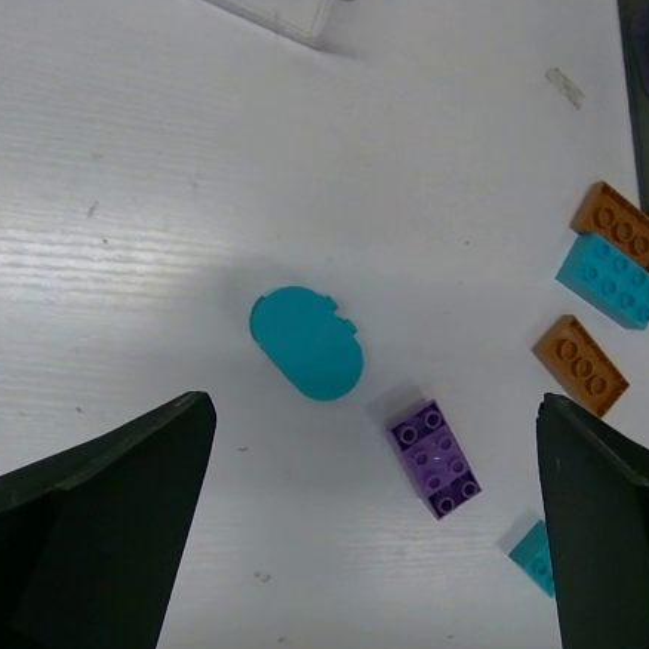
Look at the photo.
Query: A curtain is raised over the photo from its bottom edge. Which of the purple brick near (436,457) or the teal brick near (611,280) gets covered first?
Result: the purple brick
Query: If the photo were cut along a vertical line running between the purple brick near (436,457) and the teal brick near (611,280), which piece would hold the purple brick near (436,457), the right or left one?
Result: left
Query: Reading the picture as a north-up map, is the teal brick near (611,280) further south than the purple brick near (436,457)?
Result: no
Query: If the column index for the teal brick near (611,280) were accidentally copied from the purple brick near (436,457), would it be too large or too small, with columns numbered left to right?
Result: too small
